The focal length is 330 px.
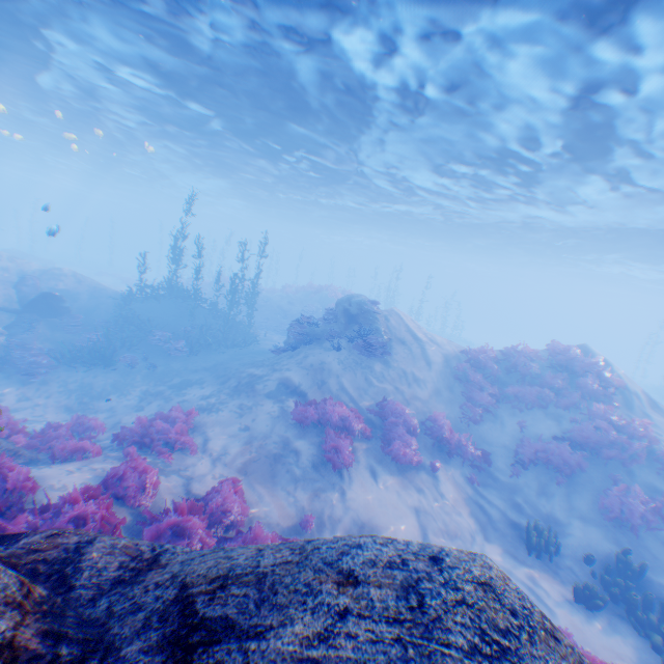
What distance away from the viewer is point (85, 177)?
167 feet

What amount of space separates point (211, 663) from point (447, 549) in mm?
1927

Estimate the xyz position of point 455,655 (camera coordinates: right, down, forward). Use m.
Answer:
(0.80, 2.09, 2.15)

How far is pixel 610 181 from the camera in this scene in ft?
53.7

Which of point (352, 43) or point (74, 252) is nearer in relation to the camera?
point (352, 43)

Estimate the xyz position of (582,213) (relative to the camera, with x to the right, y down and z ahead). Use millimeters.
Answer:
(16568, -7855, 21953)

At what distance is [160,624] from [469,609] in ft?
7.20

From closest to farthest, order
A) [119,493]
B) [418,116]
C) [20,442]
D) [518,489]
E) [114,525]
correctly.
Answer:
[114,525] < [119,493] < [20,442] < [518,489] < [418,116]

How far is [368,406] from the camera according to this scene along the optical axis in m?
13.0

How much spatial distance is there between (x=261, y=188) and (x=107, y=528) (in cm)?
3344

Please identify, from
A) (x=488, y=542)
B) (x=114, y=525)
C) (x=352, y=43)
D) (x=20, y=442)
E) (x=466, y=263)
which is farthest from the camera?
(x=466, y=263)

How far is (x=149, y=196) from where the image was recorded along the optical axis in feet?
191

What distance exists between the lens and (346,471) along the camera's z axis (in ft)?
32.7

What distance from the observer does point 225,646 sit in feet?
6.85

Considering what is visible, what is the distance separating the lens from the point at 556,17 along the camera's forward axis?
8.07m

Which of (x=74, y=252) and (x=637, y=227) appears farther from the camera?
(x=74, y=252)

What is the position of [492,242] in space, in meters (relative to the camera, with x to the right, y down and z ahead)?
(18.36, -10.28, 38.03)

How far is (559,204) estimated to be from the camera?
2122cm

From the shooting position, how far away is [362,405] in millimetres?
12969

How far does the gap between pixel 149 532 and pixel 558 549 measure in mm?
10799

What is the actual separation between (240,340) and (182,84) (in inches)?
541

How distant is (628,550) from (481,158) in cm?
1651

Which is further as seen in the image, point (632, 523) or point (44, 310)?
point (44, 310)
